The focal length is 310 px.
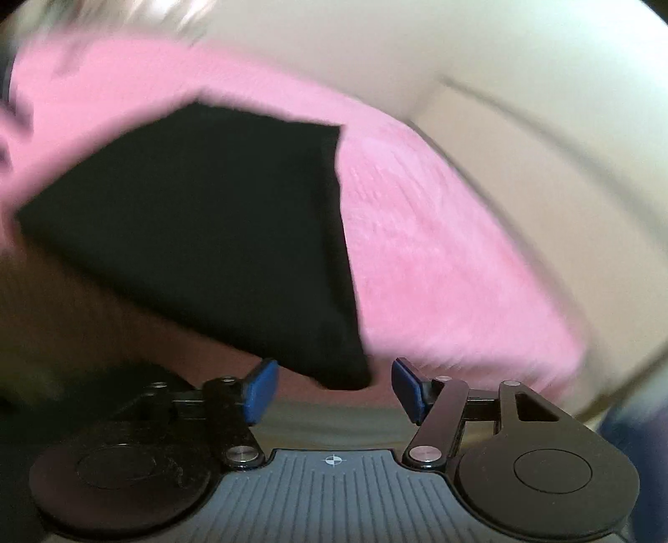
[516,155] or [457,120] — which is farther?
[457,120]

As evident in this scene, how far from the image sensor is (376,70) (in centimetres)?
120.1

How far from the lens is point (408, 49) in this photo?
3.613 feet

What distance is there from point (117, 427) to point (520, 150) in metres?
1.099

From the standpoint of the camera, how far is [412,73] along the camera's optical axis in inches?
47.53

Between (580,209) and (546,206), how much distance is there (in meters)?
0.108

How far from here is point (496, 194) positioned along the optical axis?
0.852 metres

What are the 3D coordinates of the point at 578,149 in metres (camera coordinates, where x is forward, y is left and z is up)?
(0.595, -0.685, 0.403)

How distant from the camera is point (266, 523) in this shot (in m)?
0.042

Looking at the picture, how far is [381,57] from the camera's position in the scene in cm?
114.4

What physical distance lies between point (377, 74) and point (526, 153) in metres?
0.847

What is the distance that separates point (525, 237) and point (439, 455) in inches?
33.67

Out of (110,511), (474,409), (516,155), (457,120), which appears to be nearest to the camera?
(110,511)

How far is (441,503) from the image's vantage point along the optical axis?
0.044 m

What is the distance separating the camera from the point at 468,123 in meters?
1.053

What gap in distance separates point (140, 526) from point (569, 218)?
2.894 feet

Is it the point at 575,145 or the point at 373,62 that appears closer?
the point at 575,145

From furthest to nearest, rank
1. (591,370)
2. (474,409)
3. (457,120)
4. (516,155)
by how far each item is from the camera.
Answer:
(457,120) → (516,155) → (591,370) → (474,409)

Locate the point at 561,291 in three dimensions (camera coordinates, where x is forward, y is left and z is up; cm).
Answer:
(59.5, -54.2, 0.8)

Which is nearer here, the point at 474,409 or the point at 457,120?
the point at 474,409

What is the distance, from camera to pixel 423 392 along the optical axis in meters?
0.093

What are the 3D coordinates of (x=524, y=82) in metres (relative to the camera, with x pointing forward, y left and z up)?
(0.801, -0.724, 0.793)

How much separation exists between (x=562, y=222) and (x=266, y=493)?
33.83 inches
